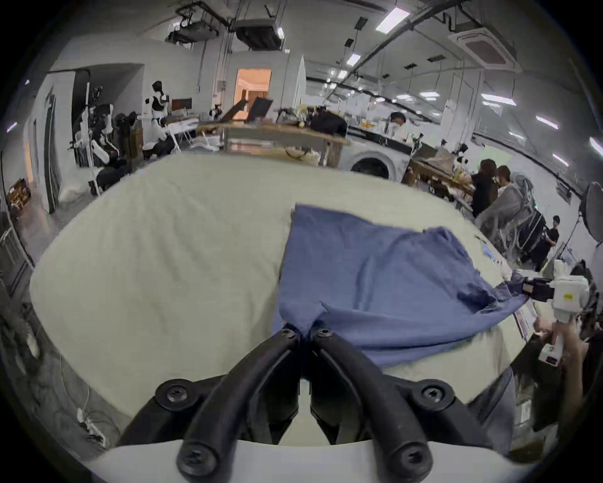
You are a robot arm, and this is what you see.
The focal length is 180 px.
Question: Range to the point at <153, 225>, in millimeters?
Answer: 324 mm

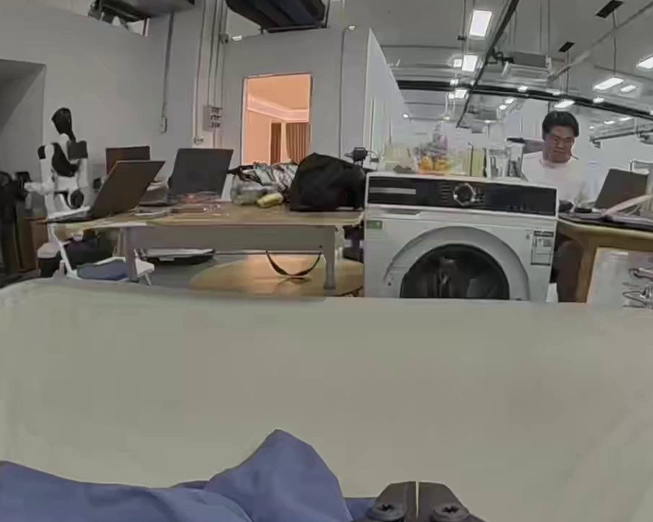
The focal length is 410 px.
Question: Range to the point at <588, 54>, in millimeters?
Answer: 6752 mm

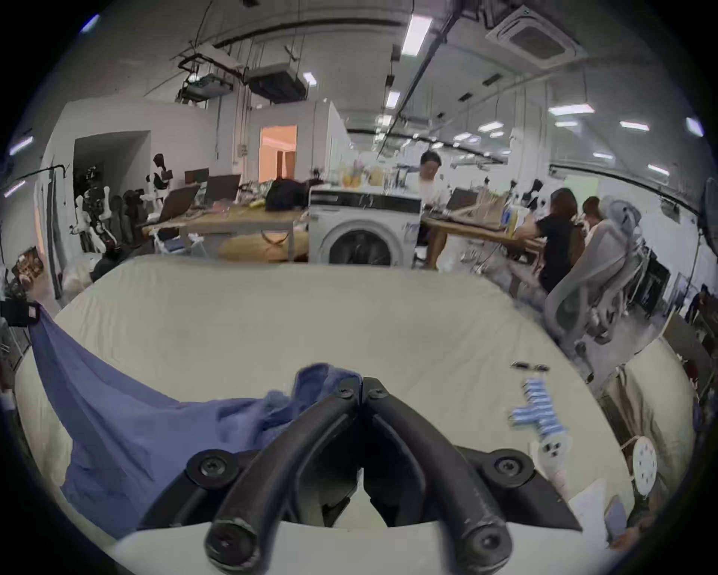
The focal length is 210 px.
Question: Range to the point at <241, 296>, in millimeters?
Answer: 588 mm

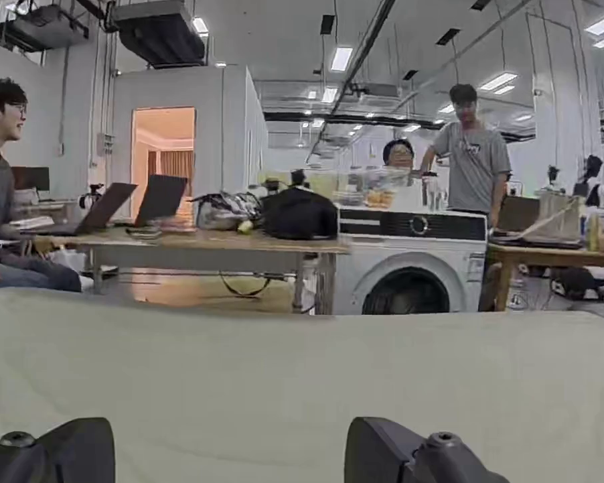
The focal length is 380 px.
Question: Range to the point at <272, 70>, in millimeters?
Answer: 8395 mm

